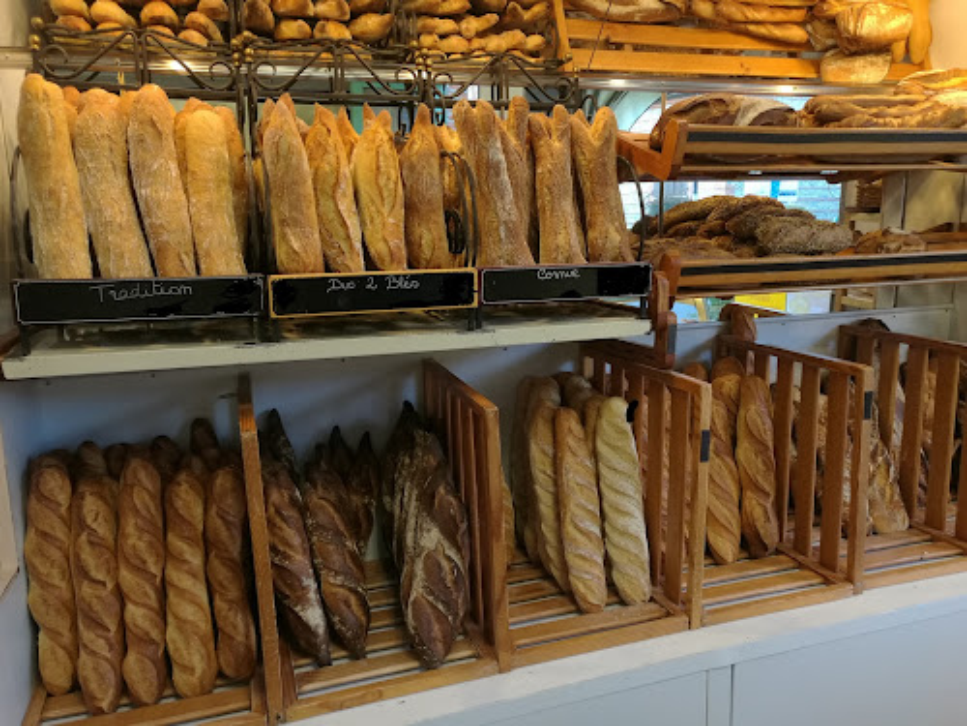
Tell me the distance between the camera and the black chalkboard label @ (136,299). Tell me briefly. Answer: It's about 6.3 ft away.
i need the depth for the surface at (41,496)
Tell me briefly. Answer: Its depth is about 7.1 ft.
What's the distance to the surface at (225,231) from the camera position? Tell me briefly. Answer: Maybe 6.6 ft.
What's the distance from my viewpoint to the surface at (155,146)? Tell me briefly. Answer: That's 6.5 ft.
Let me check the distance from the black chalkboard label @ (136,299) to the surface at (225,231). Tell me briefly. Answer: Close to 0.7 ft.
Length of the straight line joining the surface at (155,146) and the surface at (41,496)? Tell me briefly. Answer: Best guess: 2.5 ft.
